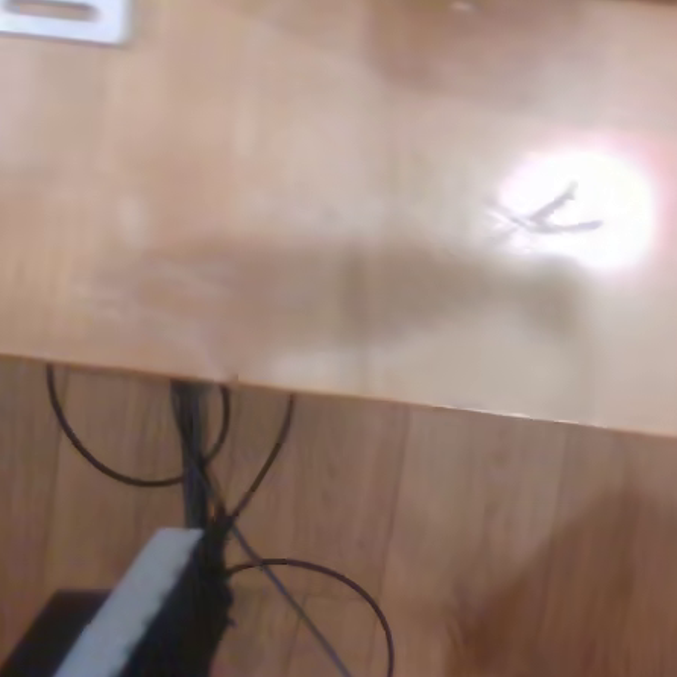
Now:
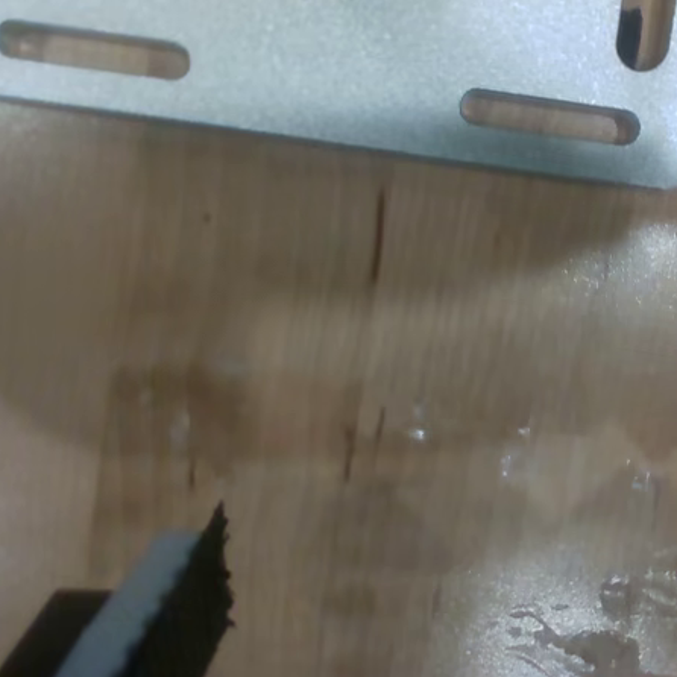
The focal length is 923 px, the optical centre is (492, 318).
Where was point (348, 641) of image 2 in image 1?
out of view
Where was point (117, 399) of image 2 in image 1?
out of view
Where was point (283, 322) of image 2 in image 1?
out of view
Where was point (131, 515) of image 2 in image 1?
out of view
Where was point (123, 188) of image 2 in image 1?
out of view
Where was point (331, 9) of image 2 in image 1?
out of view
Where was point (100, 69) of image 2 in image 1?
out of view
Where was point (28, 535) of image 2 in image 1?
out of view
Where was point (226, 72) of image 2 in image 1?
out of view
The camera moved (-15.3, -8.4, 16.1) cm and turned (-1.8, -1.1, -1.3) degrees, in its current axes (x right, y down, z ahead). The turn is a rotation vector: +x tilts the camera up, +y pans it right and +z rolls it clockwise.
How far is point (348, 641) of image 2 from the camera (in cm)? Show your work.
Match in image 1: out of view, so can't triangulate
Depth ≈ 18.7 cm
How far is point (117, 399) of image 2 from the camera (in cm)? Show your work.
Match in image 1: out of view, so can't triangulate
Depth ≈ 17.6 cm
